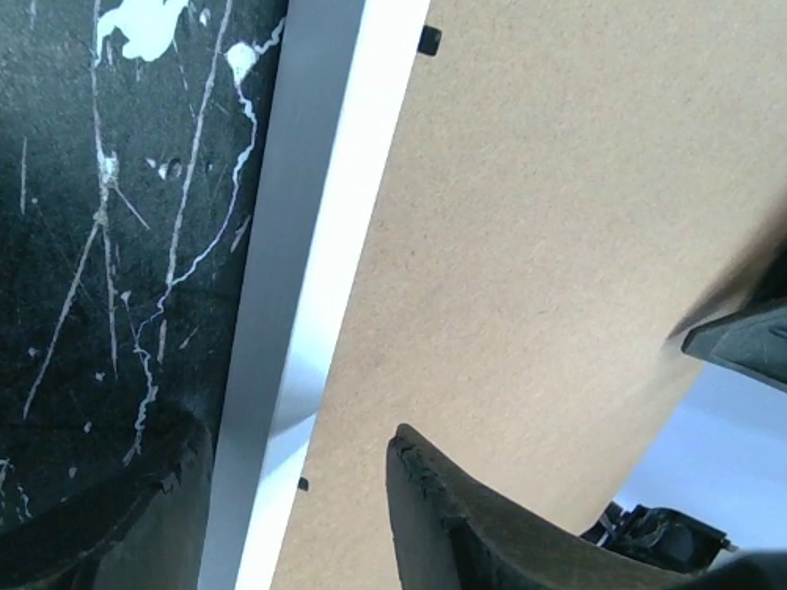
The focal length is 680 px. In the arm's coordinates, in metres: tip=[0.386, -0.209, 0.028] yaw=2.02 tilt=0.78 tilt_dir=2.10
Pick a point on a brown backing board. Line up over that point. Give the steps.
Brown backing board: pixel (643, 102)
Where the gripper would land: (294, 429)
Gap right in the picture ≈ 0.117 m
Gap up in the picture ≈ 0.038 m
Picture right, in the arm's axes = (cos(yaw), sin(yaw)) = (cos(2.02), sin(2.02)) = (-0.434, 0.901)
Picture up, in the arm's axes = (-sin(yaw), cos(yaw)) = (-0.901, -0.434)
Move = gap right × picture right + gap up × picture up = 0.117 × (-0.434, 0.901) + 0.038 × (-0.901, -0.434) = (-0.085, 0.089) m
Goal = tip + move = (0.386, -0.209) + (-0.085, 0.089) = (0.301, -0.120) m
Distance to move = √((-0.085)² + 0.089²) = 0.123 m
Already lined up (within 0.02 m)? 0.123 ≥ 0.02, so no
